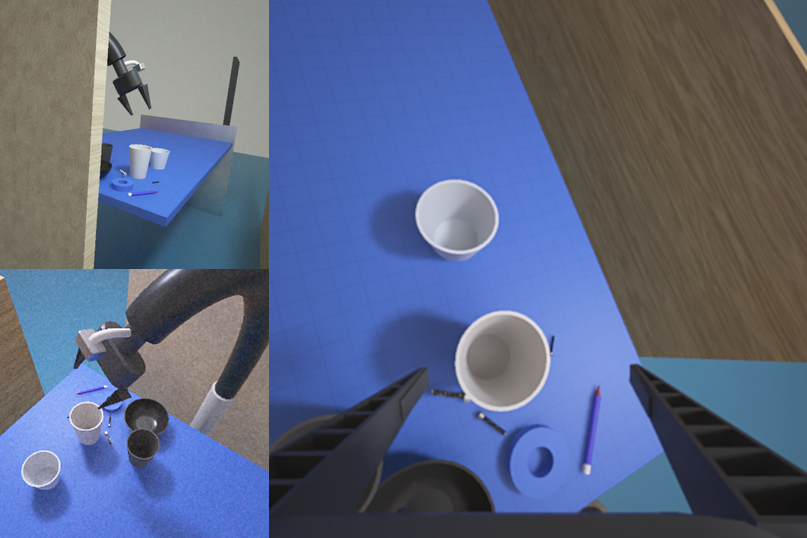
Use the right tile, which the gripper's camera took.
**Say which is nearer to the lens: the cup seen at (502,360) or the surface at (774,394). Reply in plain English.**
The nearer one is the cup seen at (502,360).

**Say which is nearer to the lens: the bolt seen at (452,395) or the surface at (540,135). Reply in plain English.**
The nearer one is the bolt seen at (452,395).

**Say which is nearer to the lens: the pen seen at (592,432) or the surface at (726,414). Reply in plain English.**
The nearer one is the pen seen at (592,432).

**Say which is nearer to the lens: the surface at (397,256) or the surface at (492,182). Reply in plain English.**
The nearer one is the surface at (397,256).

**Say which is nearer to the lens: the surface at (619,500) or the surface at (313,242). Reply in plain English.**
The nearer one is the surface at (313,242).

